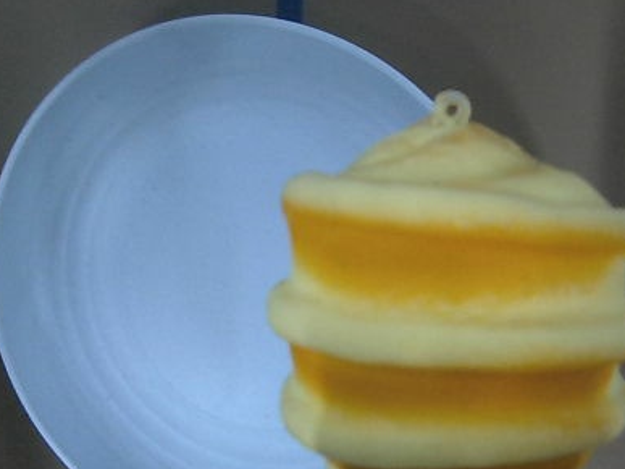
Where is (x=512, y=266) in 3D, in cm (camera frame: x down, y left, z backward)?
(0.5, -3.0, -11.1)

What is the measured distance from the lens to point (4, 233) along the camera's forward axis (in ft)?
0.974

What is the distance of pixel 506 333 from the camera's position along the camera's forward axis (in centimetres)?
11.0

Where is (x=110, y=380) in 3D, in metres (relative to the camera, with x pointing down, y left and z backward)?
(0.060, 0.082, -0.316)

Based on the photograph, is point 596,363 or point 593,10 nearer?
point 596,363

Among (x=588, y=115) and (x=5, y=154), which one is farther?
(x=5, y=154)

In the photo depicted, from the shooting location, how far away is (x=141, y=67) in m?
0.278

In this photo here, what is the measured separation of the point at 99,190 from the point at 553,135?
0.175 meters

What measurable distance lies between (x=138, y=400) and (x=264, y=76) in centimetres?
14.2

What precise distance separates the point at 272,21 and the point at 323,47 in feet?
0.063

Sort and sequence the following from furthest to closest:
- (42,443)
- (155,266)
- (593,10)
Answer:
(42,443), (155,266), (593,10)

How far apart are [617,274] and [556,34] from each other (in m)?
0.162

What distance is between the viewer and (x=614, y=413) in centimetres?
12.0

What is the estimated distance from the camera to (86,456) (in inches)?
12.03

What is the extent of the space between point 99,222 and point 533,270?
0.753 feet

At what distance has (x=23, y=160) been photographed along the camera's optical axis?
28.8cm

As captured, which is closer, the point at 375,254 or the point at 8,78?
the point at 375,254

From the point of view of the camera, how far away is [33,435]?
1.115 ft

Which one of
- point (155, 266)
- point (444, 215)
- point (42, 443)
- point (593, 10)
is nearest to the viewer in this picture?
point (444, 215)

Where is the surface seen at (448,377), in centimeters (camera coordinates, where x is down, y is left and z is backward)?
(2.1, -2.0, -11.1)

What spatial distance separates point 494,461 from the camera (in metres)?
0.111

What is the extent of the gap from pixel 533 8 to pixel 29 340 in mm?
228

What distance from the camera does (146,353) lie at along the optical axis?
1.033 ft
